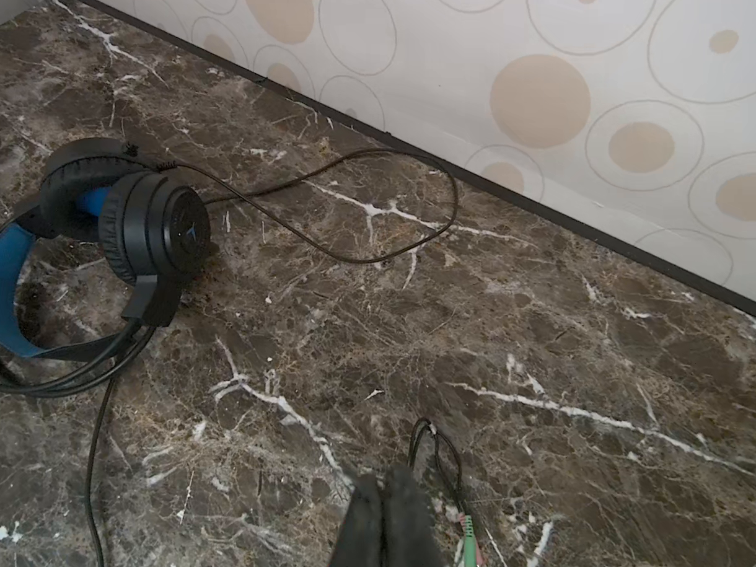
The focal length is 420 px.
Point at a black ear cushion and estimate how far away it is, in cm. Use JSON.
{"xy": [114, 203], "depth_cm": 34.4}
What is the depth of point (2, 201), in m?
0.453
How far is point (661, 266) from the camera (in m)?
0.478
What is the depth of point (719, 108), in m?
0.364
